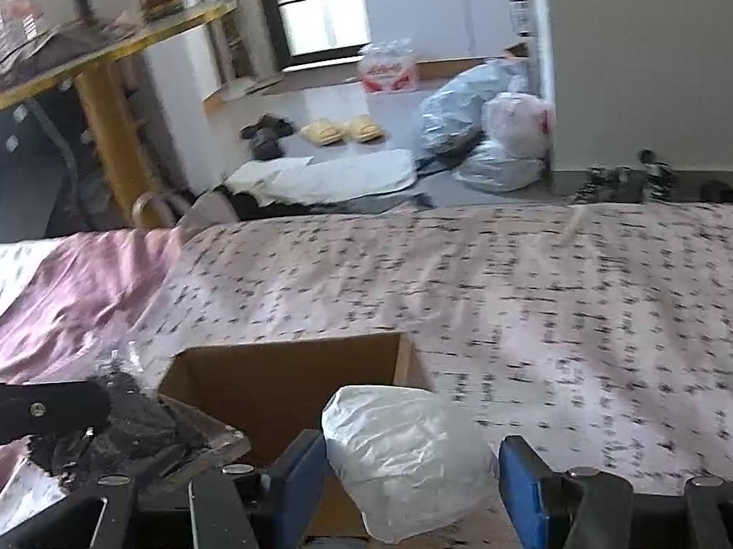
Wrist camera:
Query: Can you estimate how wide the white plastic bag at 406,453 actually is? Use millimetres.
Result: About 35 mm.
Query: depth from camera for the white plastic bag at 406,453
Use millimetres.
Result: About 131 mm.
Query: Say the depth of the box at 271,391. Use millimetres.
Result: About 355 mm.
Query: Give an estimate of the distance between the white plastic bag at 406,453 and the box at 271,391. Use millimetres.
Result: About 241 mm.
